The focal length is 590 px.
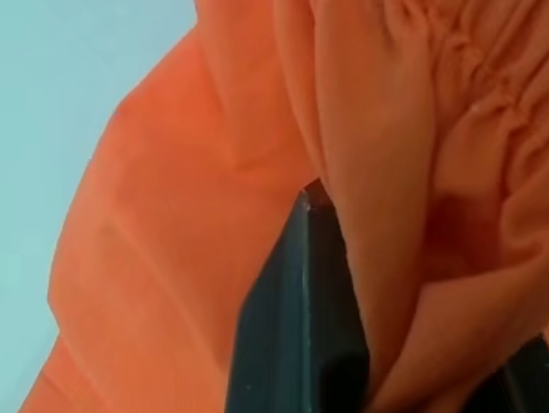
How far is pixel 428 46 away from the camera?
62 millimetres

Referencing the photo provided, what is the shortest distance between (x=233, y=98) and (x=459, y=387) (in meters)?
0.06

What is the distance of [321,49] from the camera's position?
66 millimetres

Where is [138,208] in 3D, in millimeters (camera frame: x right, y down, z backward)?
(-25, 0, -110)

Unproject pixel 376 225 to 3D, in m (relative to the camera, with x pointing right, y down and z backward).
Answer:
(0.011, 0.002, -0.062)

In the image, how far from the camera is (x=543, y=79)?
0.191 ft

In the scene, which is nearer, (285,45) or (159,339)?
(285,45)

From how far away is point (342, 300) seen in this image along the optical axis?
0.209ft

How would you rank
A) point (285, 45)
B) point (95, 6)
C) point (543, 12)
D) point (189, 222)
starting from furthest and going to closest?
point (95, 6)
point (189, 222)
point (285, 45)
point (543, 12)

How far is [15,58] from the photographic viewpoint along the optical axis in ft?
0.79

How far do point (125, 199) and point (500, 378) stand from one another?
7.5 centimetres

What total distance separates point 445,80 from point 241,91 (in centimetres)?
4.9

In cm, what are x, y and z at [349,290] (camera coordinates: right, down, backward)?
(0.8, 0.9, -6.5)

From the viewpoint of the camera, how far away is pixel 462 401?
0.06 m

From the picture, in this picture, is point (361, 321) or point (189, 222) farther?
point (189, 222)

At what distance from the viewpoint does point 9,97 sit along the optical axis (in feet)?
0.77

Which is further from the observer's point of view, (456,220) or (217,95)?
(217,95)

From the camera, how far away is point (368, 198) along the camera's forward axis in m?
0.06

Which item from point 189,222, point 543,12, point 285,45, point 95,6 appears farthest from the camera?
point 95,6

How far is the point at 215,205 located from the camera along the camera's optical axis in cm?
10.3
